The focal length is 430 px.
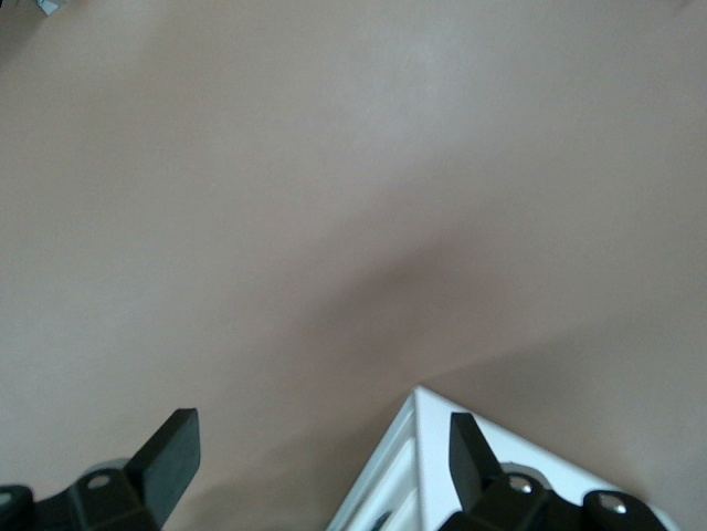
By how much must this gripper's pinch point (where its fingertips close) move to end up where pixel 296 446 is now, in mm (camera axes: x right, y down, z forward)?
(-68, 176, 398)

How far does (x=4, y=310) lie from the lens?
0.548m

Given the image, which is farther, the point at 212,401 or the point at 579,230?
the point at 212,401

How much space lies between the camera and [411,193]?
0.458 metres

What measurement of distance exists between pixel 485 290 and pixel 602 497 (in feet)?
1.282

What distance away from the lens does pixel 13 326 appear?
1.817 feet

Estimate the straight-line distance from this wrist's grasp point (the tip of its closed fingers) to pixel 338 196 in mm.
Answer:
332

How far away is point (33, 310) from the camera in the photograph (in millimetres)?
544

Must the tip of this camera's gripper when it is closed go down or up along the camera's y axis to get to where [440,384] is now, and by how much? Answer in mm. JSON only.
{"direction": "down", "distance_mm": 82}

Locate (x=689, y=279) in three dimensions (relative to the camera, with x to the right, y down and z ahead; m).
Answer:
(0.357, 0.013, 0.453)

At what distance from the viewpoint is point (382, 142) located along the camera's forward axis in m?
0.446

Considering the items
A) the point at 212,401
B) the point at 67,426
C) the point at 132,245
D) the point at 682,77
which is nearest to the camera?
the point at 682,77

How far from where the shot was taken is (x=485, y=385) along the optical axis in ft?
1.678

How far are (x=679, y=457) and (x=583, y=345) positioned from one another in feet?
0.634

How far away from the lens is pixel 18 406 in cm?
58.9

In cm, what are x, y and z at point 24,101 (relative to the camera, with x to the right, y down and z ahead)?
(-37.0, -18.5, 47.2)

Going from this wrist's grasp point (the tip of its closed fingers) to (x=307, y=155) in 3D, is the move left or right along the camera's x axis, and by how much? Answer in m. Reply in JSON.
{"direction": "left", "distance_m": 0.041}

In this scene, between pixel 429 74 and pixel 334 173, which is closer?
pixel 429 74

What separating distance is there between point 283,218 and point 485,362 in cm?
28.8

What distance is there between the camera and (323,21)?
42.0cm

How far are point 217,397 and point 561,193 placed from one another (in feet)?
1.566

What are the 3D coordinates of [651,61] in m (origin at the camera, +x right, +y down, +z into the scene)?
(0.279, -0.195, 0.401)

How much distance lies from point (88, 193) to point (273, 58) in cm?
26.7

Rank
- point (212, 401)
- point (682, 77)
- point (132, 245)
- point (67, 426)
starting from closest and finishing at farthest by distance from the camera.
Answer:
point (682, 77) → point (132, 245) → point (212, 401) → point (67, 426)

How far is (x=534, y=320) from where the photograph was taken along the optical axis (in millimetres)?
483

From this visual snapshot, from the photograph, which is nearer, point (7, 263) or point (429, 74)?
point (429, 74)

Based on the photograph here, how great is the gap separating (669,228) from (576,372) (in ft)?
0.609
